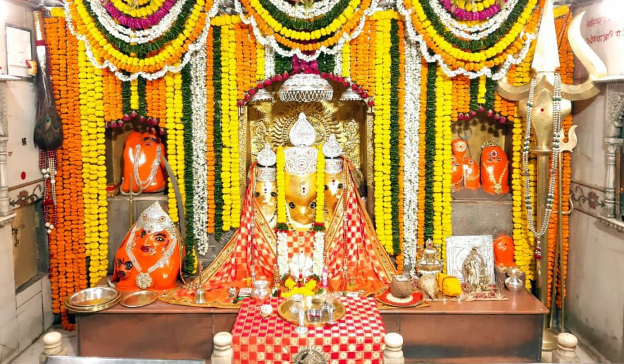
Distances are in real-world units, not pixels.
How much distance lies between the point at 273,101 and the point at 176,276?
7.38 feet

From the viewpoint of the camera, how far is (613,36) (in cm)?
496

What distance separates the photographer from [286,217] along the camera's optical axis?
5.91m

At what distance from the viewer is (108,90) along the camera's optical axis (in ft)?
18.6

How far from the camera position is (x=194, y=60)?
565 centimetres

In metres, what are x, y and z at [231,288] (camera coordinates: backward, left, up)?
(-5.54, 0.82, -1.08)

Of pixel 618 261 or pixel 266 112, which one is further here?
pixel 266 112

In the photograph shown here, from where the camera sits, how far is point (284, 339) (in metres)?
4.56

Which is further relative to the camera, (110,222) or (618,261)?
(110,222)

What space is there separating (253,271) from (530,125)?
10.5ft

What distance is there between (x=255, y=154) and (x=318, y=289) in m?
1.94

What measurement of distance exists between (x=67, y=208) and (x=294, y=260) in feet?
8.05

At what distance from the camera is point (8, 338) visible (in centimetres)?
516

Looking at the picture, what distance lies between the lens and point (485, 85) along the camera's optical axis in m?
5.64

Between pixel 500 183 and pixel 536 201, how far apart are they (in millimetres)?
456

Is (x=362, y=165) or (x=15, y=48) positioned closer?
(x=15, y=48)

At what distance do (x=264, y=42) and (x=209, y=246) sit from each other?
88.5 inches

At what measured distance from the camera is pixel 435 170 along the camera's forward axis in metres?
5.77

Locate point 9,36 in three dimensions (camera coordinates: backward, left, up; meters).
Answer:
(-5.20, 2.87, 1.38)

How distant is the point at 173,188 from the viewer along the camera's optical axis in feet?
18.9

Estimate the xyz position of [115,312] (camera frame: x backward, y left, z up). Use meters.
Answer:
(-5.10, 1.83, -1.21)
